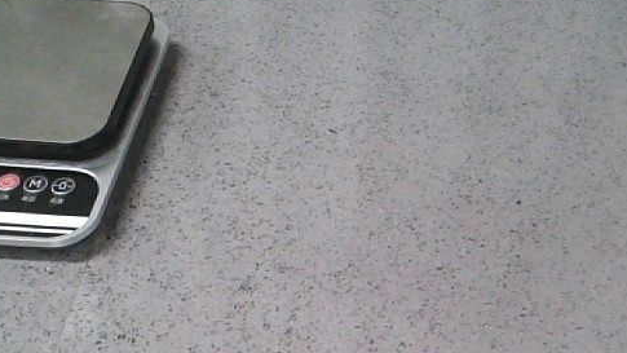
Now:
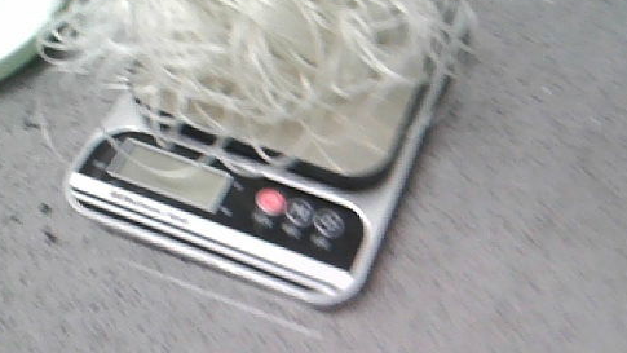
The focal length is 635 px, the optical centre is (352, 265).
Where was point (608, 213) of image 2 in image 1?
[311, 144]
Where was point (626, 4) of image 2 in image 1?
[306, 9]
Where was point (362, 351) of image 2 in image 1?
[116, 281]
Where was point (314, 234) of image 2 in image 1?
[50, 196]
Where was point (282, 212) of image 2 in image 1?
[20, 188]
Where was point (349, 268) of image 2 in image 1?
[87, 215]
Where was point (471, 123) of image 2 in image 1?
[191, 106]
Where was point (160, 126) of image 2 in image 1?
out of view
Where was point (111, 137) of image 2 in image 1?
out of view
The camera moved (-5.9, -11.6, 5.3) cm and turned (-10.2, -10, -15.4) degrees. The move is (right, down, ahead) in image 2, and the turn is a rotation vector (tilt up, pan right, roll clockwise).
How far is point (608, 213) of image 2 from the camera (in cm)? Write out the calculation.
Match in image 1: (311, 144)
Lens distortion: small
Corrected for the turn = (311, 144) rotated by (10.2, 10, 15.4) degrees = (474, 29)
Shift in y = 29 - 213 = -184 px
Pixels from centre = 29 - 265 = -236 px
Depth = (focal length * move down - pixels from centre * move ahead) / shift = (635 * (-11.6) - (-236) * 5.3) / (-184) = (-7366 - (-1250.8)) / (-184) = -6115.2 / (-184) = 33.2 cm
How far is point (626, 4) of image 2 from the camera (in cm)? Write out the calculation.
Match in image 1: (306, 9)
Lens distortion: small
Corrected for the turn = (306, 9) rotated by (10.2, 10, 15.4) degrees = (511, -125)
Shift in y = -125 - 4 = -129 px
Pixels from centre = -125 - 265 = -390 px
Depth = (focal length * move down - pixels from centre * move ahead) / shift = (635 * (-11.6) - (-390) * 5.3) / (-129) = (-7366 - (-2067)) / (-129) = -5299 / (-129) = 41.1 cm
